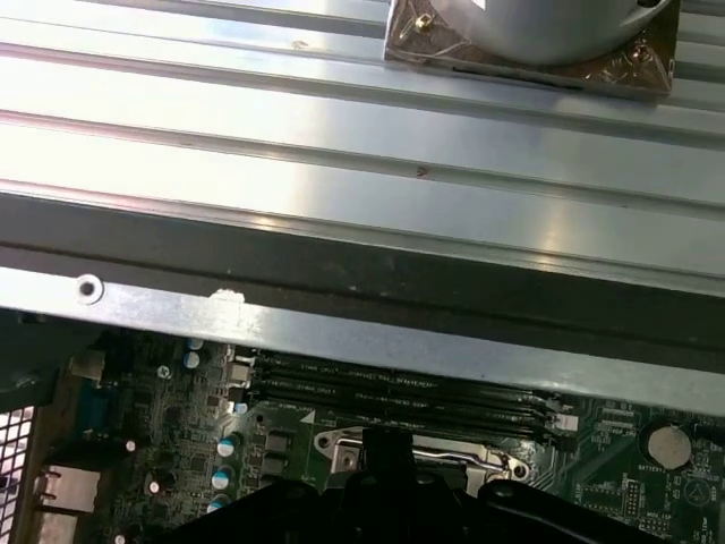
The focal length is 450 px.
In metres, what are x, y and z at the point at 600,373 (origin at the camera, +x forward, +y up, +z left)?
(0.070, -0.015, -0.038)

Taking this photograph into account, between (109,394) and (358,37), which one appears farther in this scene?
(358,37)

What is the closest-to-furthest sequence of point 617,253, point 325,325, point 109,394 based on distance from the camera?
point 325,325 < point 109,394 < point 617,253

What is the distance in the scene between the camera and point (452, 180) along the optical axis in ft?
0.830

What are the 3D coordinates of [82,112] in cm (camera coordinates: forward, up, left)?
(25.4, 9.4, 15.8)

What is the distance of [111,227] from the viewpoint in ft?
0.234

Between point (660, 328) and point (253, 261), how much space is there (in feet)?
0.211

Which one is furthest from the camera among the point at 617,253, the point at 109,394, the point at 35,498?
the point at 617,253

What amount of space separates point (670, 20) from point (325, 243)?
283 mm

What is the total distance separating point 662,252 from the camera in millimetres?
243

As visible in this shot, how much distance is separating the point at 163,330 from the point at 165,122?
0.724ft

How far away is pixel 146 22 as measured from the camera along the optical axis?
0.257 meters

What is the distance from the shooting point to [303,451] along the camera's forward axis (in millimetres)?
214

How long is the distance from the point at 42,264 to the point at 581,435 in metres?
0.225

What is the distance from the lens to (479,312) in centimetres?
7.0

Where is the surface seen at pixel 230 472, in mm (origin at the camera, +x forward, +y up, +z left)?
(211, -92, 61)

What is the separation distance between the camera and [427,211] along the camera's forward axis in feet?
0.818

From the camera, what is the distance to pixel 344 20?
0.843 feet

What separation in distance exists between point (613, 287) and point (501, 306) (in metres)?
0.018

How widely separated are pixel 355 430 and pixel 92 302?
16.3 cm

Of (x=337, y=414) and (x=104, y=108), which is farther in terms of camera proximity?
(x=104, y=108)

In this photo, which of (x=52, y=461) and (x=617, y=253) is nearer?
(x=52, y=461)

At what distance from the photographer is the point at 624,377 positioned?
7.0 centimetres
